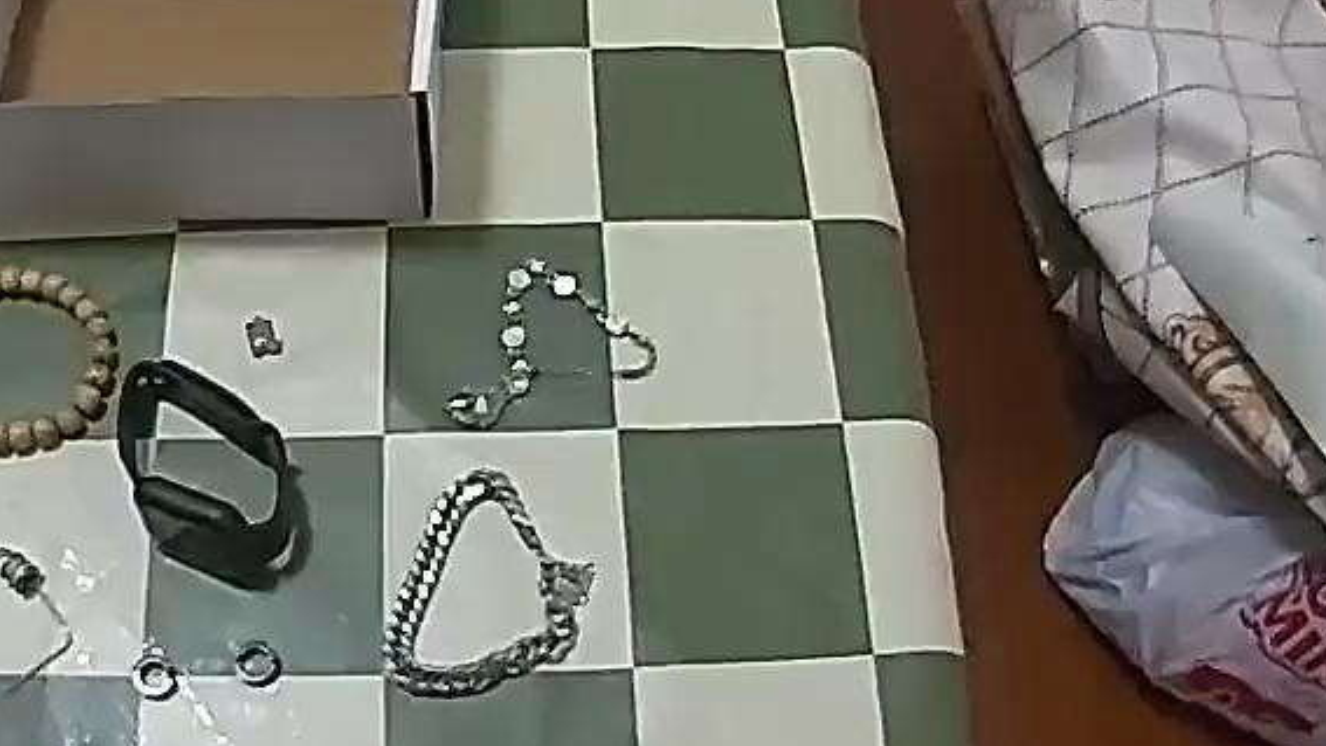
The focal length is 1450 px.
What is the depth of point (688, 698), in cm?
43.8
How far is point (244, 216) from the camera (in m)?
0.501
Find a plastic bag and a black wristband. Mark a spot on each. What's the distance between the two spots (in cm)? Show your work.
Plastic bag: pixel (1207, 571), depth ≈ 82.0 cm
Black wristband: pixel (246, 550), depth ≈ 43.1 cm
Difference across the image ≈ 47.4 cm
Depth difference = 82.0 - 43.1 = 38.9 cm
Total distance = sqrt(difference across the image^2 + depth difference^2) = sqrt(47.4^2 + 38.9^2) = 61.3 cm
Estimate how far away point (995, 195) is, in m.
1.102
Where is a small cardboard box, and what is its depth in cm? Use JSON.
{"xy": [155, 33], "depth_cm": 53.8}
